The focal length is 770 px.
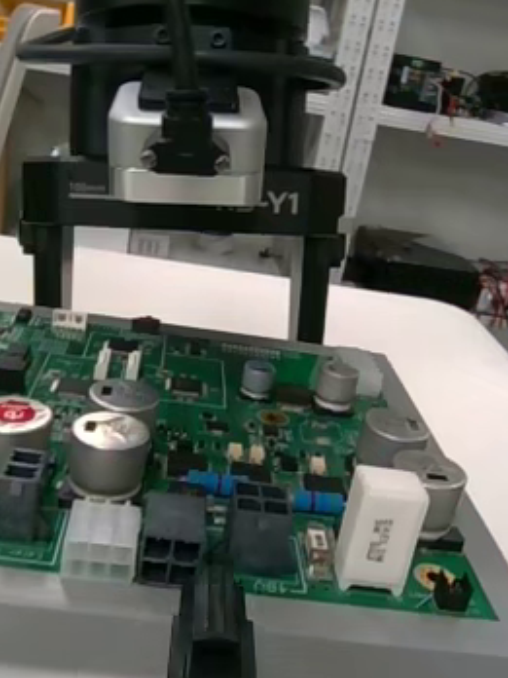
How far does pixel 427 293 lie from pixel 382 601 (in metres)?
2.642

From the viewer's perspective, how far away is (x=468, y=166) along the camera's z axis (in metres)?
2.910

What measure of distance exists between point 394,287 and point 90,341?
2.514 meters

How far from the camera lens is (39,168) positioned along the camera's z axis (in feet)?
0.898

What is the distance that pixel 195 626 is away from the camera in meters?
0.113

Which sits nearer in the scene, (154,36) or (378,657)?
(378,657)

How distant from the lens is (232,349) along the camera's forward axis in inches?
11.28

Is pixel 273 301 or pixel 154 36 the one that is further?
pixel 273 301

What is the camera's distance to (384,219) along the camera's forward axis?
9.695 feet

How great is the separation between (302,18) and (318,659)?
8.44 inches

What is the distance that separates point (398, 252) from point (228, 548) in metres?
2.709

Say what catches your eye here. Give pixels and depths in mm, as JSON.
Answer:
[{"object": "green circuit board", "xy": [255, 415], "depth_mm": 236}]

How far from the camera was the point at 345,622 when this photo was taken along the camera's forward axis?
0.150 m

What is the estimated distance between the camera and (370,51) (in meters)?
2.329

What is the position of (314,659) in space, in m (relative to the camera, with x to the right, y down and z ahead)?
(0.012, 0.062, 0.147)

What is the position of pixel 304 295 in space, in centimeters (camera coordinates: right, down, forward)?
(2.0, -1.7, 30.4)

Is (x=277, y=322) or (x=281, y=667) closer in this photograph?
(x=281, y=667)

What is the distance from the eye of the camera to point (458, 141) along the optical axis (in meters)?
2.868
